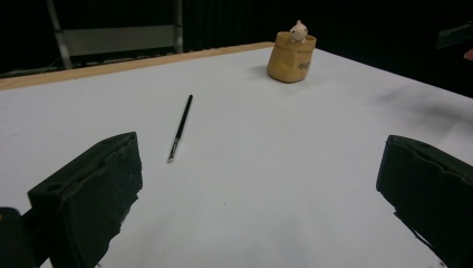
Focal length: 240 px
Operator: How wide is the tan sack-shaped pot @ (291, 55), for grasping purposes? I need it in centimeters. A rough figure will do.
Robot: 7 cm.
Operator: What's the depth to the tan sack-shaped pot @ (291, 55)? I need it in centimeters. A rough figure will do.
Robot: 43 cm.
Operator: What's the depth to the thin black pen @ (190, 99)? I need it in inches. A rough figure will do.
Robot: 14 in.
